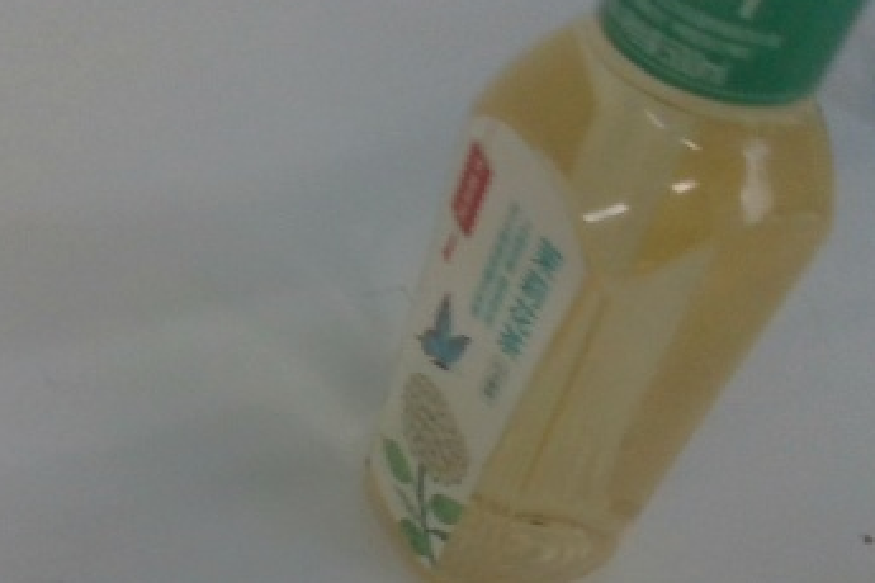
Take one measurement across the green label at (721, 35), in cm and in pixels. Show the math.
Physical size ≈ 3.8 cm
Edge pixels: (607, 35), (845, 35)
Apparent size = 845 - 607 = 238 px
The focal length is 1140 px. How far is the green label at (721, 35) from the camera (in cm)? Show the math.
Depth = focal length · physical size / apparent size = 1140 · 3.8 / 238 = 18.2 cm
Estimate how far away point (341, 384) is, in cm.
34.4
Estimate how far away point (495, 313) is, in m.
0.233
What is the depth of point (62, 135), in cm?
40.1
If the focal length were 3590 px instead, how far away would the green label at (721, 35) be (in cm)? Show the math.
Depth = focal length · physical size / apparent size = 3590 · 3.8 / 238 = 57.3 cm
